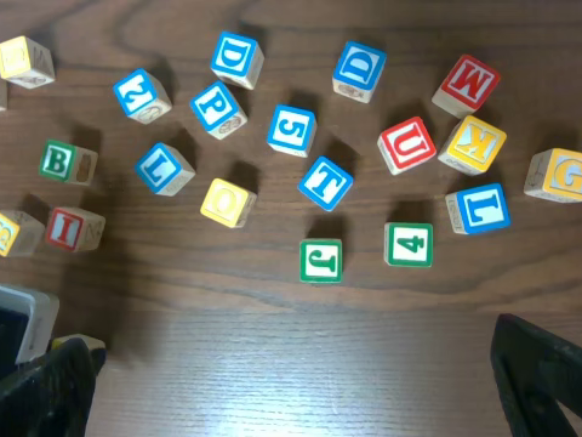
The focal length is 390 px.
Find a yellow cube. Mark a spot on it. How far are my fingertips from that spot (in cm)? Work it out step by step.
Where the fingertips would meet: at (277, 361), depth ~ 9.5 cm
Yellow cube: at (474, 143), depth ~ 27.1 cm
Forward = object depth - fingertip depth = 27.1 - 9.5 = 17.6 cm
Right of the fingertips ~ 13.6 cm
Down from the fingertips ~ -8.5 cm
Straight-line distance = sqrt(forward**2 + right**2 + down**2) = sqrt(17.6**2 + 13.6**2 + (-8.5)**2) = 23.8 cm
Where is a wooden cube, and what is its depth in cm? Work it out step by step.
Pixel: (11, 236)
Edge pixels: (2, 255), (23, 213)
Size in pixels = sqrt((23 - 2)**2 + (255 - 213)**2) = 47 px
Physical size ~ 3.9 cm
Depth = focal length * physical size / size in pixels = 390 * 3.9 / 47 = 32.4 cm
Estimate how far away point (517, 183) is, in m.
0.29
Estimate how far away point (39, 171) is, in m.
0.36
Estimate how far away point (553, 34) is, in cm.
29.2
